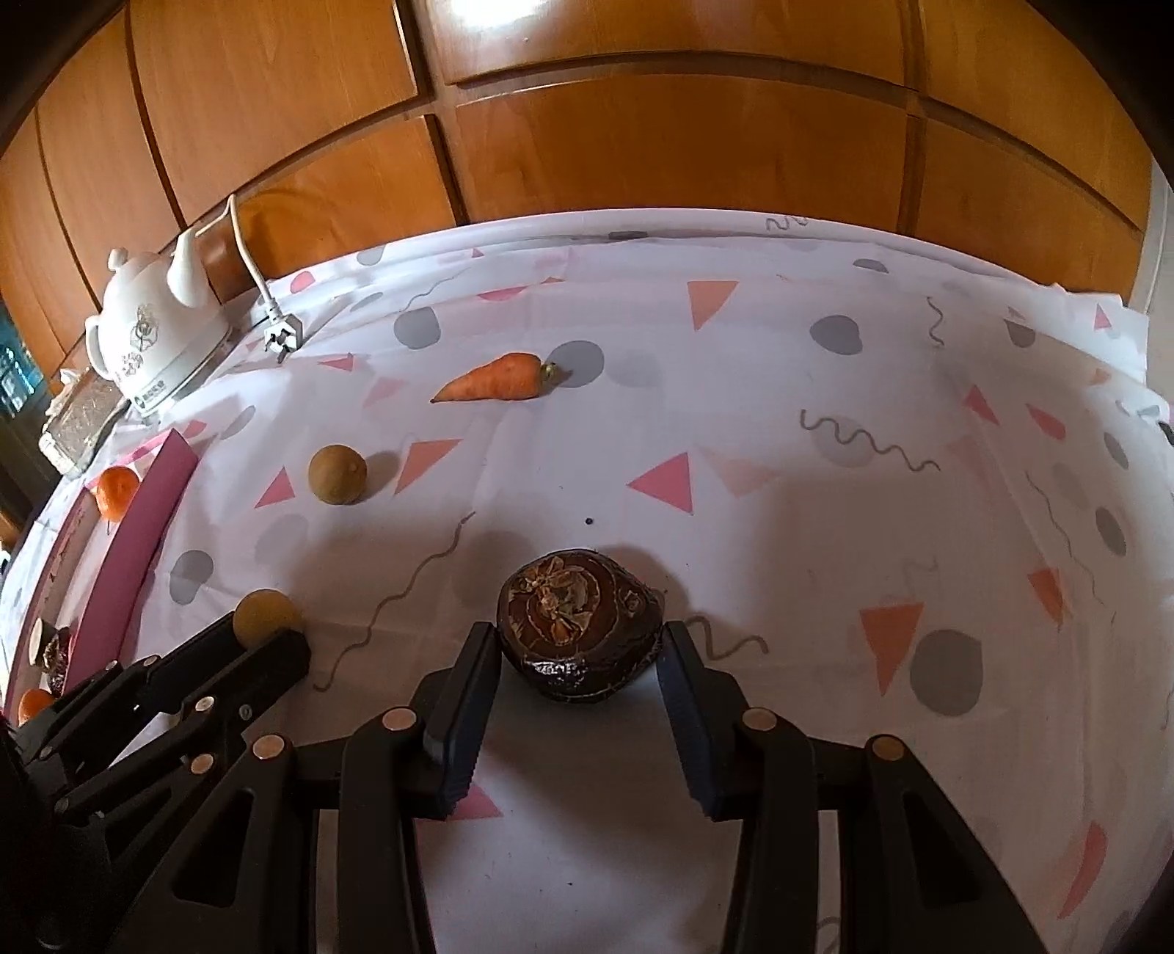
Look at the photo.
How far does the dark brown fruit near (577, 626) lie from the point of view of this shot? About 0.107 meters.
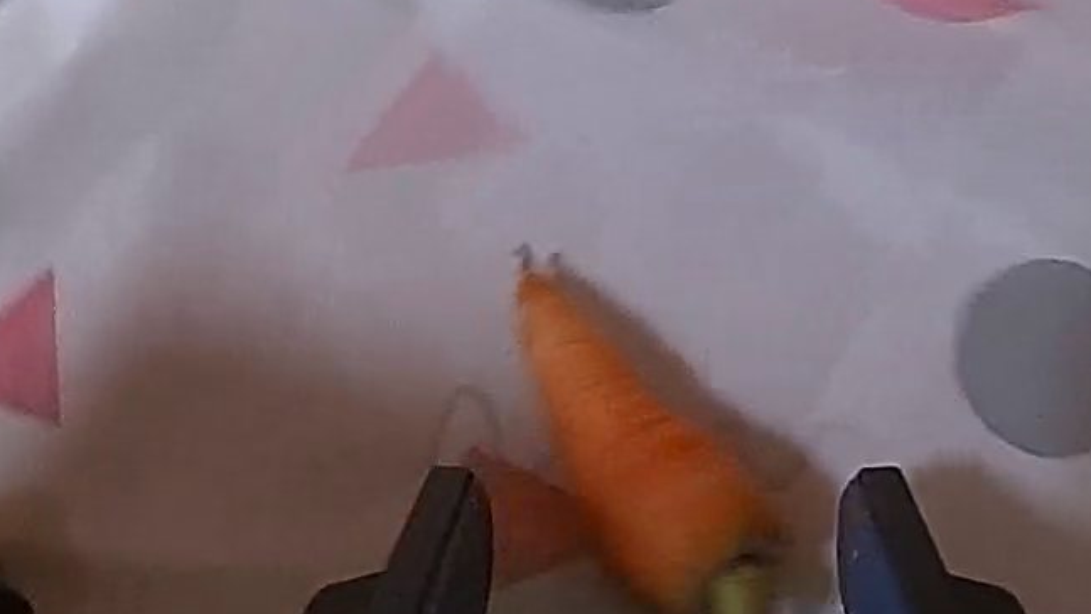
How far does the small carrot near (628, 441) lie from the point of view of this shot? About 0.127 meters.
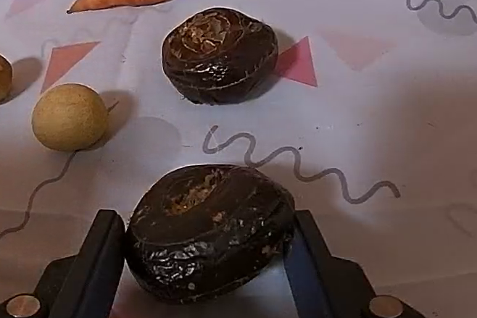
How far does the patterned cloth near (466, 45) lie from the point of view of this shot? About 0.165 meters.
